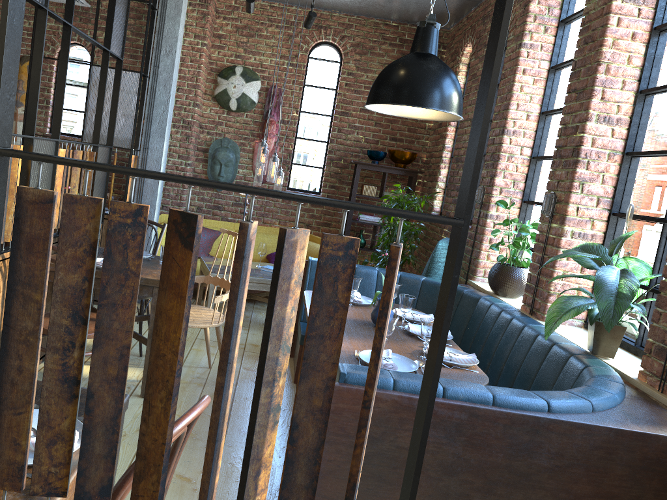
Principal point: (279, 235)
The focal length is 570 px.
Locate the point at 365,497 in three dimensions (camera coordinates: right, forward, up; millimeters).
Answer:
(295, 1941, -886)

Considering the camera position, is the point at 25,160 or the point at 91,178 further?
the point at 91,178

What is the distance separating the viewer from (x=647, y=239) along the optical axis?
2.97 metres

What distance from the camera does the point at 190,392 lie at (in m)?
3.58

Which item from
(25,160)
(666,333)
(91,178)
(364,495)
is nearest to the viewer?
(364,495)

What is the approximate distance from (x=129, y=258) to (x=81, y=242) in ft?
0.26

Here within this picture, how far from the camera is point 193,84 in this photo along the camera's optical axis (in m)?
6.32

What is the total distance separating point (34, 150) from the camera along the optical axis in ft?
10.3

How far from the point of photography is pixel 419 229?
5.56 metres

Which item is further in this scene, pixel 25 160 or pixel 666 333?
pixel 25 160

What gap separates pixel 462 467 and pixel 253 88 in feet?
17.5

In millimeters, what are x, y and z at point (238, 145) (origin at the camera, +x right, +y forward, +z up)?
(-484, 6745, 1055)

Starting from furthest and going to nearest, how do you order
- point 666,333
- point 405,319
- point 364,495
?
point 405,319 > point 666,333 > point 364,495

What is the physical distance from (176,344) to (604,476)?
174 cm

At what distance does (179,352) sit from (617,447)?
1719mm

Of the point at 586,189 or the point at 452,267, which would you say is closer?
the point at 452,267

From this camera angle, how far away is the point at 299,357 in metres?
3.98

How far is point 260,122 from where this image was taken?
671 cm

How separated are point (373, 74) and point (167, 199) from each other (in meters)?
2.77

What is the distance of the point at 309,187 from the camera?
273 inches

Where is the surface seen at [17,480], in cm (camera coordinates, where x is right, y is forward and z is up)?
(-43, 94, -40)

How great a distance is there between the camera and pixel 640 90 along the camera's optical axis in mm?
3167

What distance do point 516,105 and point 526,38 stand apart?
498 mm
